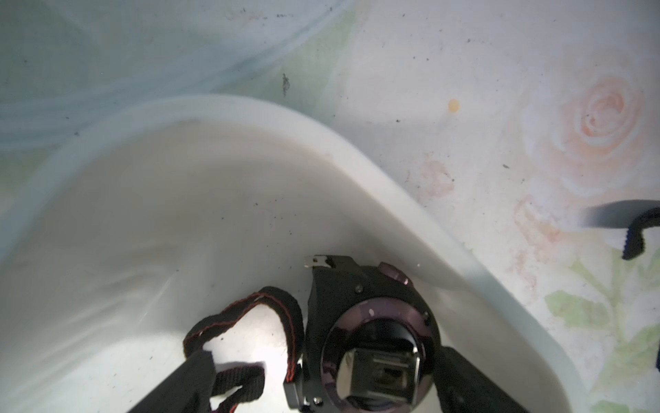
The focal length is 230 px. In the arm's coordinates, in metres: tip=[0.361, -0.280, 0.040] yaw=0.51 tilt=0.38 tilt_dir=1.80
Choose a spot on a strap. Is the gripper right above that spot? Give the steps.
Strap: pixel (246, 376)
Where the gripper would land: (322, 352)
Gap right in the image ~ -0.037 m
Gap up in the image ~ -0.025 m
Image right, in the arm's axes = (cos(yaw), sin(yaw)) = (cos(0.51), sin(0.51)) = (0.873, 0.488)
Image up, in the arm's axes = (-sin(yaw), cos(yaw)) = (-0.488, 0.873)
Move = gap right * image right + gap up * image up = -0.037 * (0.873, 0.488) + (-0.025) * (-0.488, 0.873) = (-0.020, -0.040) m
New position = tip + move = (0.361, -0.280) + (-0.020, -0.040) = (0.341, -0.320) m
Distance to move = sqrt((-0.020)**2 + (-0.040)**2) = 0.045 m
Lined up (within 0.02 m)? 0.045 >= 0.02, so no
